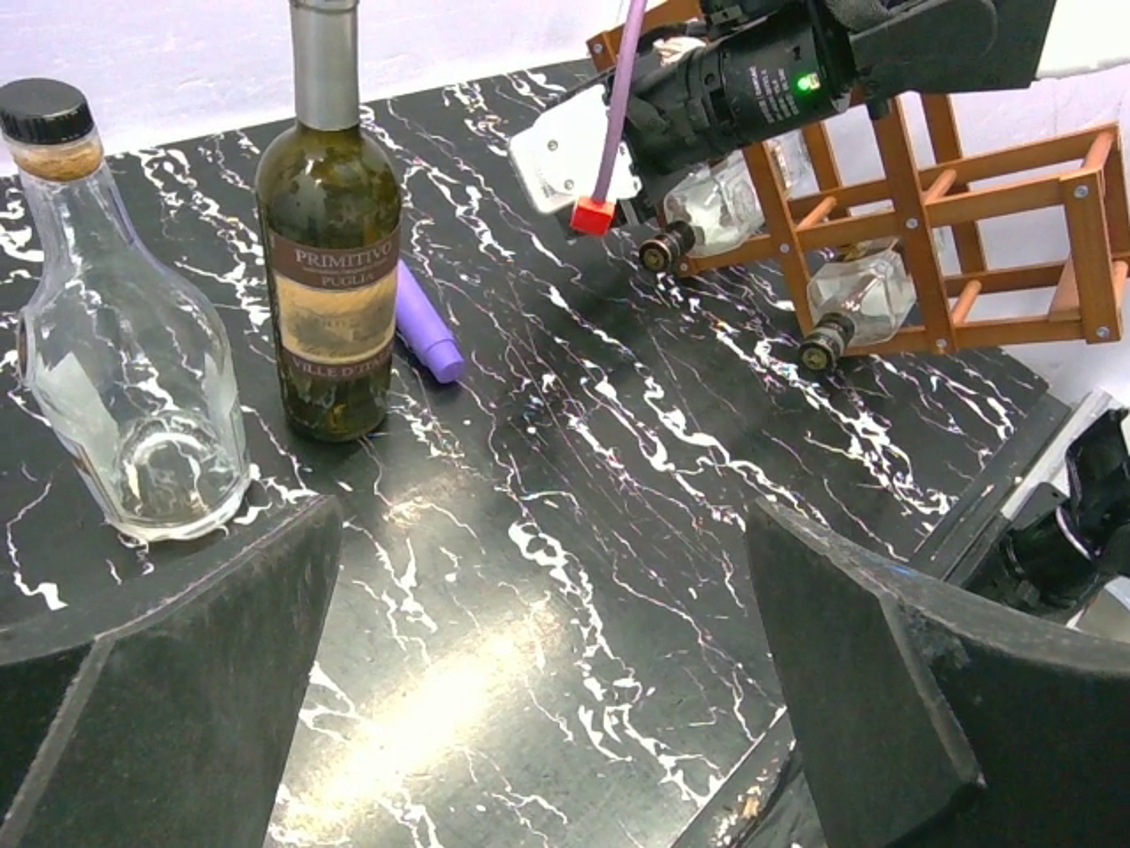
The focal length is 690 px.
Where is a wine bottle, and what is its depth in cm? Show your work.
Pixel: (327, 193)
Opposite edges: (260, 220), (399, 220)
Size in the image = 399 − 260 = 139 px
Real size ≈ 7.0 cm
Distance from the camera = focal length × real size ÷ size in the image = 690 × 7.0 ÷ 139 = 34.7 cm
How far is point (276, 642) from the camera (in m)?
0.114
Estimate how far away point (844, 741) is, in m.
0.102
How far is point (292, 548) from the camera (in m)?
0.121
